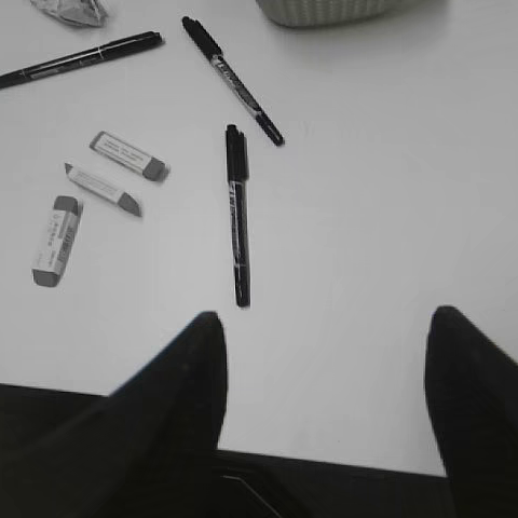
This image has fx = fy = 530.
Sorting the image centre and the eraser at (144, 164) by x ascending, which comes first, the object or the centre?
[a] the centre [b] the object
[b] the object
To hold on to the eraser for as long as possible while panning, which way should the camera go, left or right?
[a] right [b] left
[b] left
